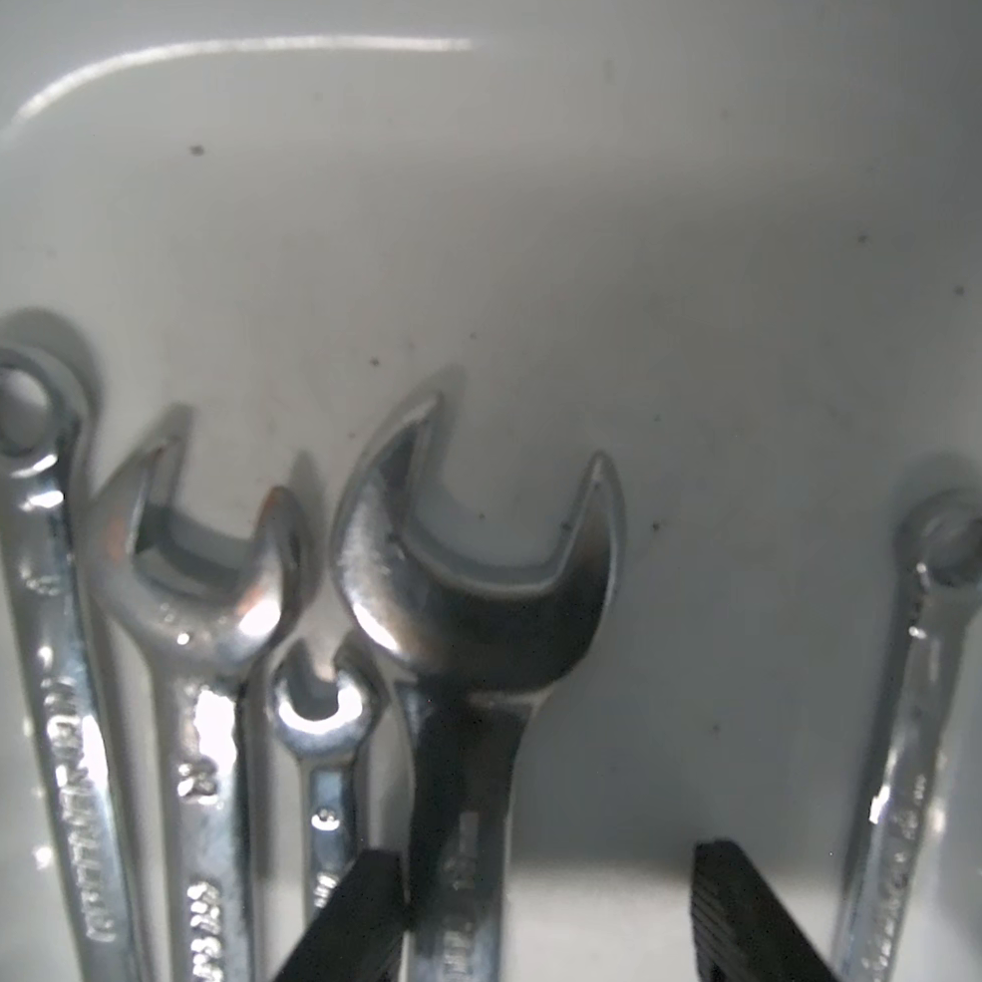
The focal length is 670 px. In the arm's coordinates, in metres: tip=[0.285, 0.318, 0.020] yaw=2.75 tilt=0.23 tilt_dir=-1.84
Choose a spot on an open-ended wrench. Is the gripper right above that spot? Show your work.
Open-ended wrench: pixel (325, 710)
Going straight down, the gripper lands at: (533, 839)
Offset right in the picture ≈ -0.029 m
Offset up in the picture ≈ 0.020 m
Picture right, in the arm's axes = (cos(yaw), sin(yaw)) = (cos(2.75), sin(2.75)) = (-0.924, 0.382)
Picture up, in the arm's axes = (-sin(yaw), cos(yaw)) = (-0.382, -0.924)
Move = offset right * picture right + offset up * picture up = -0.029 * (-0.924, 0.382) + 0.020 * (-0.382, -0.924) = (0.019, -0.030) m
Target = tip + move = (0.285, 0.318) + (0.019, -0.030) = (0.304, 0.288) m
Distance to move = sqrt(0.019^2 + (-0.030)^2) = 0.036 m
Lined up (within 0.02 m)? 0.036 >= 0.02, so no
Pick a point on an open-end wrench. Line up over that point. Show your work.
Open-end wrench: pixel (485, 631)
Going straight down, the gripper lands at: (533, 839)
Offset right in the picture ≈ -0.007 m
Offset up in the picture ≈ 0.033 m
Picture right, in the arm's axes = (cos(yaw), sin(yaw)) = (cos(2.75), sin(2.75)) = (-0.924, 0.382)
Picture up, in the arm's axes = (-sin(yaw), cos(yaw)) = (-0.382, -0.924)
Move = offset right * picture right + offset up * picture up = -0.007 * (-0.924, 0.382) + 0.033 * (-0.382, -0.924) = (-0.006, -0.033) m
Target = tip + move = (0.285, 0.318) + (-0.006, -0.033) = (0.279, 0.285) m
Distance to move = sqrt((-0.006)^2 + (-0.033)^2) = 0.034 m
Already lined up (within 0.02 m)? 0.034 >= 0.02, so no
